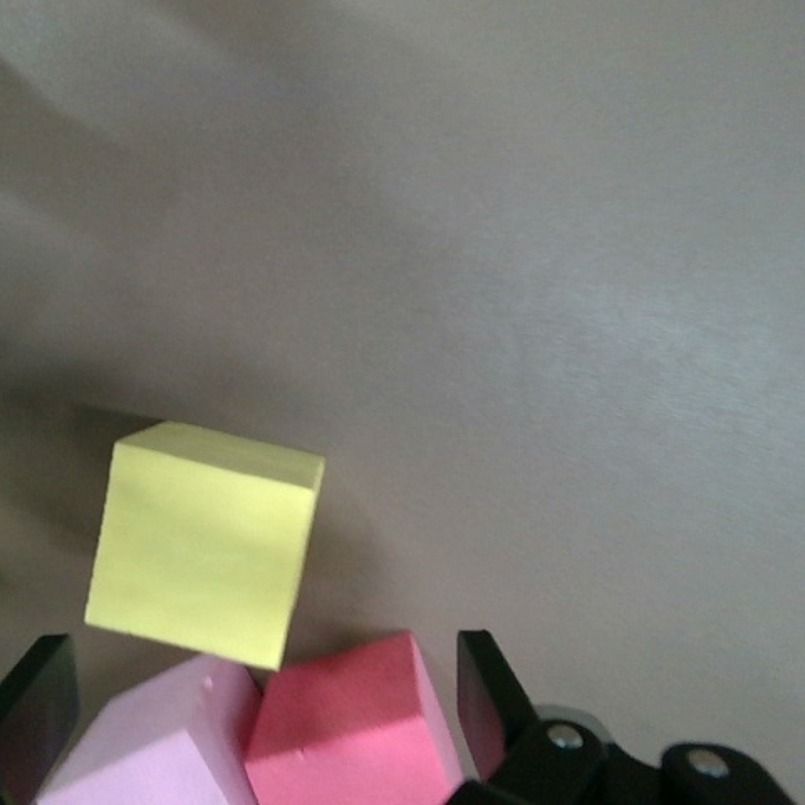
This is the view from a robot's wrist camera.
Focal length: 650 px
In the direction the fingers point, how far is the pink block at pixel (165,738) ahead of the jaws (centimeters)?
Answer: 3.8 cm
Looking down from my wrist, is the red block at pixel (358,721) off to my left?
Answer: no
What move in the plane perpendicular to the gripper's axis makes the tool tip face the pink block at pixel (165,738) head-on (centimeters)?
Answer: 3.6 cm left, 5.2 cm down
Find the gripper-frame vertical offset from the pointing axis to the red block at pixel (358,721). [centimeters]
Answer: 4.8 cm down
how far ahead of the gripper tips is the red block at pixel (358,721) along its axis
[centimeters]
Answer: 4.0 cm
